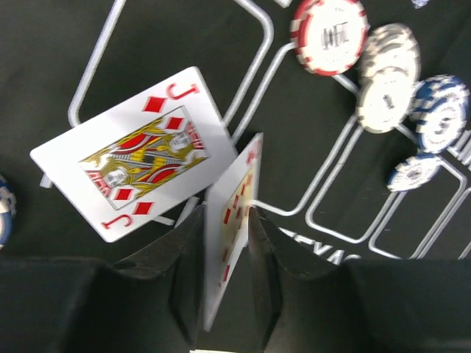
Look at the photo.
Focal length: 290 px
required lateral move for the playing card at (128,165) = left
